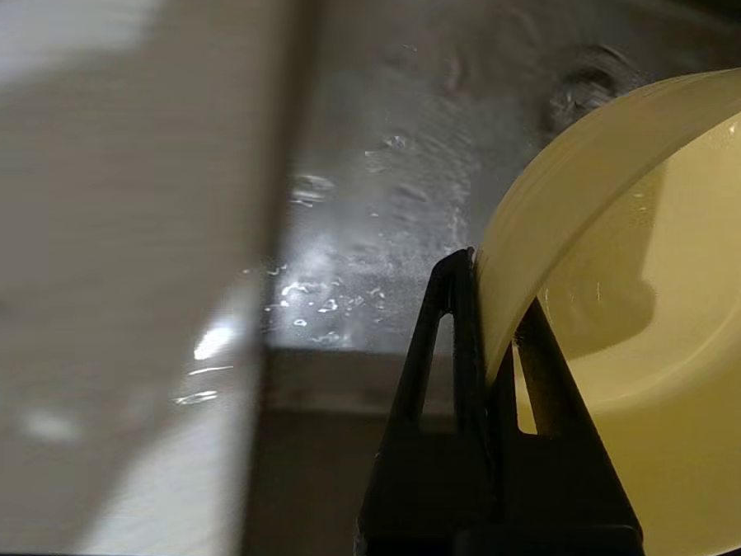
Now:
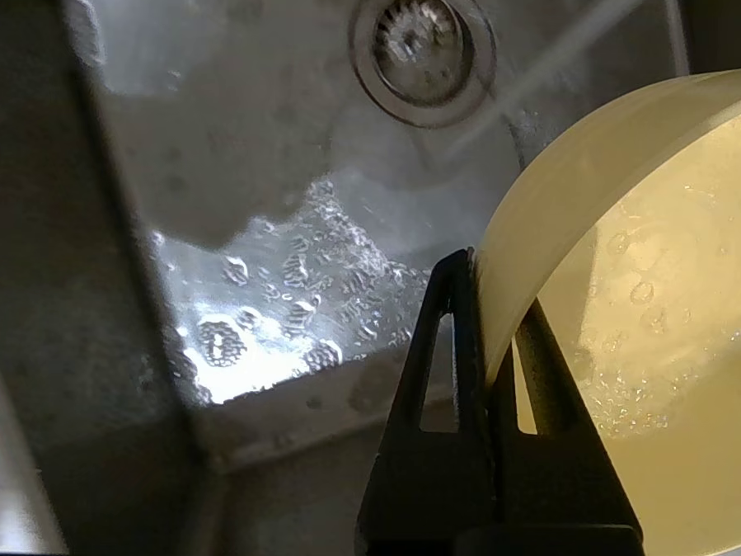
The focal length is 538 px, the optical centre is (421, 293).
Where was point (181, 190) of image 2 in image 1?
[344, 157]
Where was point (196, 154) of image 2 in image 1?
[370, 132]
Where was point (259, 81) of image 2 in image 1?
[448, 92]
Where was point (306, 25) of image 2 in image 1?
[508, 62]
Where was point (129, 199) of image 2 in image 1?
[300, 146]
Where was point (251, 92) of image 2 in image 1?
[438, 99]
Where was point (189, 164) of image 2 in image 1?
[360, 138]
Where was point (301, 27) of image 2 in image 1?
[503, 62]
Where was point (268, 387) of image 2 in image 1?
[339, 349]
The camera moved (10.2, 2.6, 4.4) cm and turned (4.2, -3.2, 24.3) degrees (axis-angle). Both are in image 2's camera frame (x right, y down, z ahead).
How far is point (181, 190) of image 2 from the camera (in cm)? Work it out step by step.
In image 1: (344, 157)
Lens distortion: small
Without the rotation = (344, 157) rotated by (-4.2, 3.2, -24.3) degrees = (335, 234)
Parallax in x = 335 − 181 = 154 px
Pixels from centre = 335 − 421 = -86 px
Depth = (focal length × move right − pixels from centre × move ahead) / parallax = (538 × 10.2 − (-86) × 4.4) / 154 = (5487.6 − (-378.4)) / 154 = 5866 / 154 = 38.1 cm
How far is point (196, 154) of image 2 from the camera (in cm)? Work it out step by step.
In image 1: (370, 132)
Lens distortion: small
Without the rotation = (370, 132) rotated by (-4.2, 3.2, -24.3) degrees = (348, 202)
Parallax in x = 348 − 196 = 152 px
Pixels from centre = 348 − 421 = -73 px
Depth = (focal length × move right − pixels from centre × move ahead) / parallax = (538 × 10.2 − (-73) × 4.4) / 152 = (5487.6 − (-321.2)) / 152 = 5808.8 / 152 = 38.2 cm
